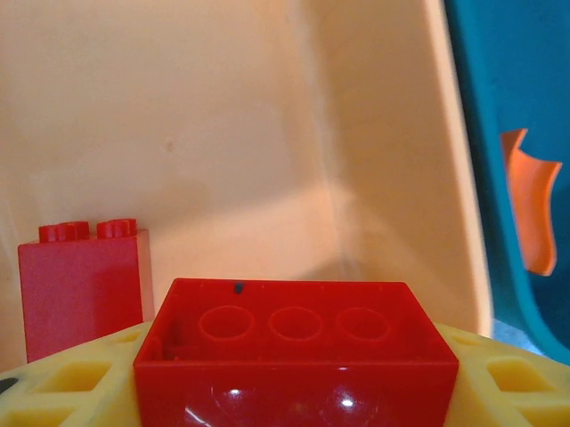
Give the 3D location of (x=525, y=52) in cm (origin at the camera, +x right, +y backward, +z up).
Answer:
(13.2, -19.2, 9.0)

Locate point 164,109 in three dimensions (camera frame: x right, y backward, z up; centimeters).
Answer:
(-4.8, -13.4, 4.0)

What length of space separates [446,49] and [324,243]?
0.287 feet

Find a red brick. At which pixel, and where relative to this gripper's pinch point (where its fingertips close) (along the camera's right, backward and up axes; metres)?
(294,342), offset (0.000, 0.025, 0.010)

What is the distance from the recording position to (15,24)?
0.12 meters

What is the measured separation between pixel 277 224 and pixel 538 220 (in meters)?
0.13

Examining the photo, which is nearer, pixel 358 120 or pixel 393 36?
pixel 393 36

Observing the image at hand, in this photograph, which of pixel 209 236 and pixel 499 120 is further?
pixel 499 120

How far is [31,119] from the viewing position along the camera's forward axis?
0.12 meters

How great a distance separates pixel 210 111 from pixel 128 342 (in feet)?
0.31

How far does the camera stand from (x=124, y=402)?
0.185 ft

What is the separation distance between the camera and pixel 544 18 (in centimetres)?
19.5

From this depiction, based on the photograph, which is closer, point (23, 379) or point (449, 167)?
point (23, 379)

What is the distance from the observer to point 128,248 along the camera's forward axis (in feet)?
0.34

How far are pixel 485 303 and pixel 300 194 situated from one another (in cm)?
8.0

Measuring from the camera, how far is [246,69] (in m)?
0.14

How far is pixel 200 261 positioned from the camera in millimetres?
140

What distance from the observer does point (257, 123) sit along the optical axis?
0.14 m
